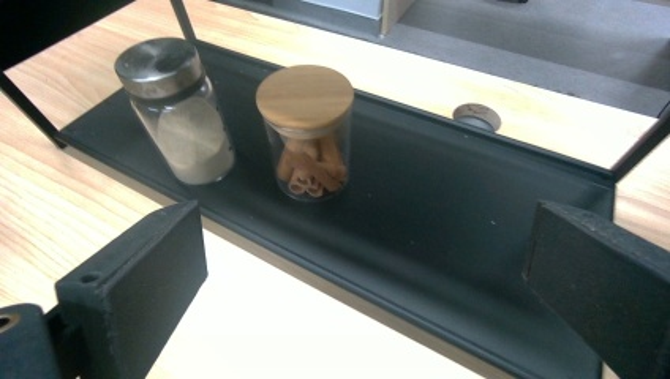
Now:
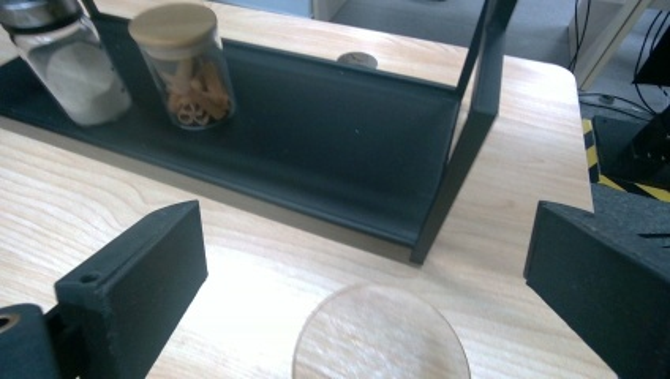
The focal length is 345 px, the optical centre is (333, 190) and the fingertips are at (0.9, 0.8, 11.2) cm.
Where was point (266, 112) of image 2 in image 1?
[382, 184]
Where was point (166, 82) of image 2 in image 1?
[280, 148]
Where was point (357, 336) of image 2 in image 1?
out of view
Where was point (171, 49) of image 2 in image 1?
[304, 131]
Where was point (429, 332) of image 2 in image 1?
out of view
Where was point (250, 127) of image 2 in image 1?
[367, 204]
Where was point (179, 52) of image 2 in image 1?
[311, 134]
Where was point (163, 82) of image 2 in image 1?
[277, 147]
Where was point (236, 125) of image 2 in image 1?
[350, 199]
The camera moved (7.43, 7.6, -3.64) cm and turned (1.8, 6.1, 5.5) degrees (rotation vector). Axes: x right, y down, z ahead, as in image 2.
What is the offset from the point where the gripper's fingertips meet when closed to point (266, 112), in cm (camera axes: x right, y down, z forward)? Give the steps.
Match in image 1: (382, 184)
Lens distortion: small
Without the rotation = (382, 184) rotated by (-1.8, -6.1, -5.5) degrees = (345, 192)
Parallax in y = 192 − 112 = 80 px
Pixels from centre = 192 − 190 = 2 px
Depth = (focal length × move down − pixels from centre × move ahead) ÷ parallax = (345 × 7.6 − 2 × (-3.64)) ÷ 80 = (2622 − (-7.28)) ÷ 80 = 2629.28 ÷ 80 = 32.9 cm
Right of the camera = (x − centre x) × depth ÷ focal length = (266 − 333) × 32.9 ÷ 345 = -6.4 cm
Down from the camera = (y − centre y) × depth ÷ focal length = (112 − 190) × 32.9 ÷ 345 = -7.4 cm
Offset = (right, down, depth) − fingertips = (-6.4, -7.4, 32.9) − (0.9, 0.8, 11.2) = (-7.3, -8.2, 21.7) cm
Is that point where the fingertips would close? no
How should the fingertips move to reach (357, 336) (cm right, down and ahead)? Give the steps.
Match in image 1: out of view, so can't triangulate
Estimated depth ≈ 13.6 cm
Right of the camera = (x − centre x) × depth ÷ focal length = (357 − 333) × 13.6 ÷ 345 = 0.9 cm
Down from the camera = (y − centre y) × depth ÷ focal length = (336 − 190) × 13.6 ÷ 345 = 5.8 cm
Offset = (right, down, depth) − fingertips = (0.9, 5.8, 13.6) − (0.9, 0.8, 11.2) = (0.0, 5.0, 2.4) cm
Is that point where the fingertips would close? no
